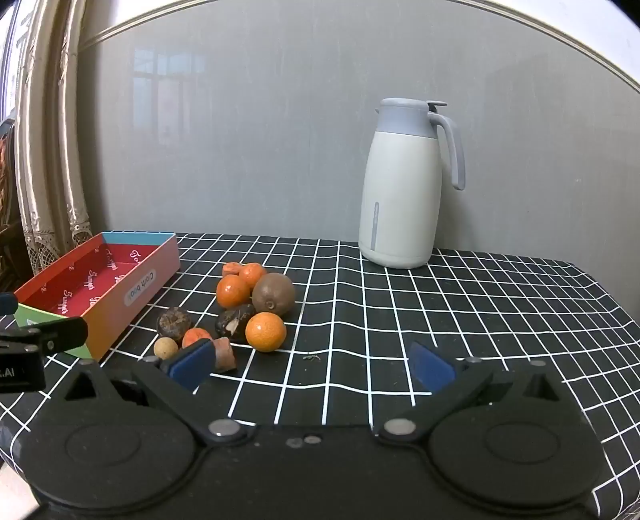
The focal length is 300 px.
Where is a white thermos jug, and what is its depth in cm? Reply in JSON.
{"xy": [403, 176], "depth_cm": 41.0}
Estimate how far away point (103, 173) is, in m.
0.615
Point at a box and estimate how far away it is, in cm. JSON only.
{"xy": [105, 280], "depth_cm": 39.8}
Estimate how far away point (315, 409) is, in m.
0.230
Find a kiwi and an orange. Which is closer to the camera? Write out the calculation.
Kiwi: at (274, 291), depth ≈ 33.1 cm
Orange: at (265, 331), depth ≈ 27.8 cm
Comparison: 27.8 < 33.1
Answer: orange
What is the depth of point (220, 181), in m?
0.590
